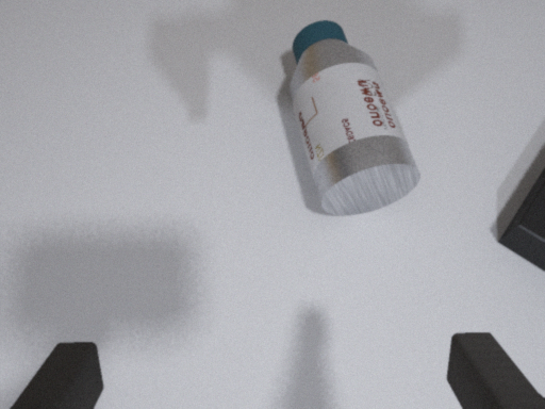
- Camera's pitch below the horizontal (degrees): 63
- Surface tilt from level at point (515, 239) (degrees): 90
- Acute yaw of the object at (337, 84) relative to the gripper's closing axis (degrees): 80
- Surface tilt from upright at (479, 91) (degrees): 90
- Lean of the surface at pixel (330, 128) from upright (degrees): 53
